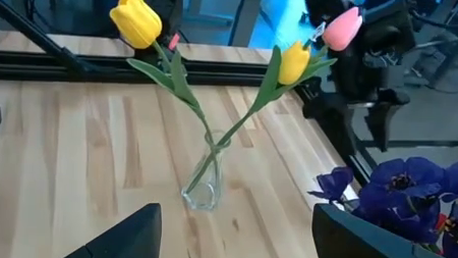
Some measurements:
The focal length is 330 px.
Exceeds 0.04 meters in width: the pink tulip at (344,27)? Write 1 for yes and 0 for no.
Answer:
0
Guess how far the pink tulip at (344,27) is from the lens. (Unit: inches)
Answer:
14.6 inches.
